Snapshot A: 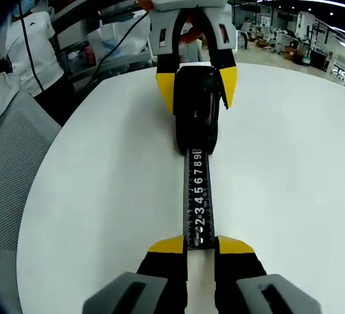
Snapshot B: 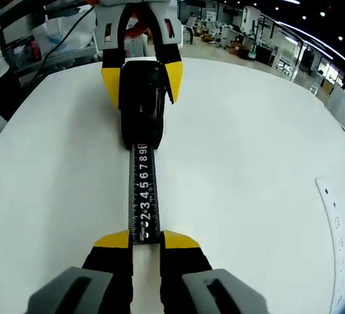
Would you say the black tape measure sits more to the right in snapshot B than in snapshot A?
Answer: No.
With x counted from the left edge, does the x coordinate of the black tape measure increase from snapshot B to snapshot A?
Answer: Yes.
